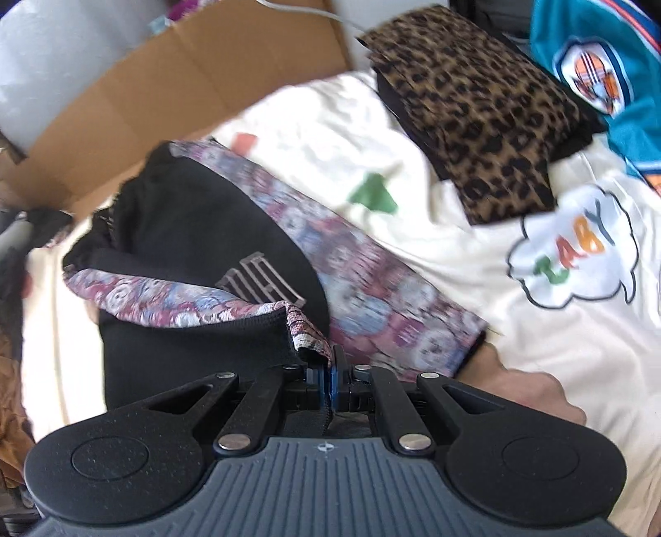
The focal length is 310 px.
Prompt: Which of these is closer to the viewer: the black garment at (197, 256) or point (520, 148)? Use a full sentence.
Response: Of the black garment at (197, 256) and point (520, 148), the one in front from the camera's view is point (520, 148).

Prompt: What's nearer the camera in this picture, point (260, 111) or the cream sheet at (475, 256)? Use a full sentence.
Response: Of the cream sheet at (475, 256) and point (260, 111), the one nearer the lens is the cream sheet at (475, 256).

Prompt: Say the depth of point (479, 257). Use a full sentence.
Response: The distance from the camera to point (479, 257) is 24 cm.

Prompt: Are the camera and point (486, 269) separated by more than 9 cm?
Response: Yes

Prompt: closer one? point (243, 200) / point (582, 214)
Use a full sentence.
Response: Between point (582, 214) and point (243, 200), the nearer to the camera turns out to be point (582, 214).

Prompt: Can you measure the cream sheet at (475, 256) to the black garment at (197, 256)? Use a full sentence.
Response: The straight-line distance between the cream sheet at (475, 256) and the black garment at (197, 256) is 28 cm.

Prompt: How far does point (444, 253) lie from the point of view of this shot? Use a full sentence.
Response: The distance between the camera and point (444, 253) comes out to 25 cm.

